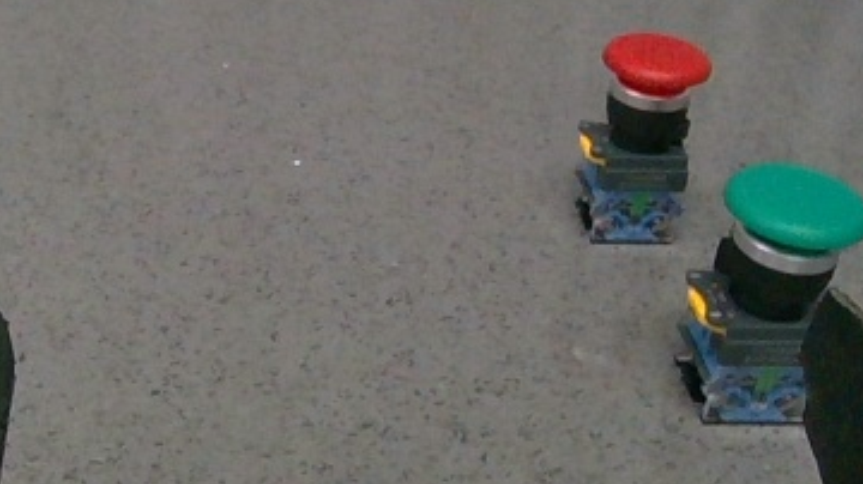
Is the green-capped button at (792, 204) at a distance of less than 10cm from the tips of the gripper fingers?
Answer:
Nope.
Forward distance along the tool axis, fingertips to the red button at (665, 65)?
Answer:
~231mm.
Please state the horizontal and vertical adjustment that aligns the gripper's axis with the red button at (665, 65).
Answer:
Right 121mm and down 80mm.
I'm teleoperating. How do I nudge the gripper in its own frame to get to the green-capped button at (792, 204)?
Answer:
Right 128mm, down 81mm and forward 143mm.
